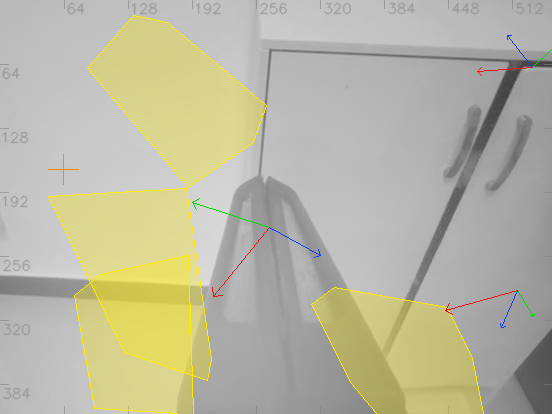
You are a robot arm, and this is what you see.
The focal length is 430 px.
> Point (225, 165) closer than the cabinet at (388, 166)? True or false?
False
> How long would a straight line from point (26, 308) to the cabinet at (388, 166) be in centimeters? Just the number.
89.8
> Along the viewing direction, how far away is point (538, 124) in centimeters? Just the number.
47.5
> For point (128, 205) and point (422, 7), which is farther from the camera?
point (128, 205)
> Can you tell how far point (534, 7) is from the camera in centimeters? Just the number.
57.2
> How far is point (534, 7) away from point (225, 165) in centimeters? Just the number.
49.8
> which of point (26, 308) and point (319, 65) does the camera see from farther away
point (26, 308)
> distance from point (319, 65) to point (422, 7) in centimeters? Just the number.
20.6
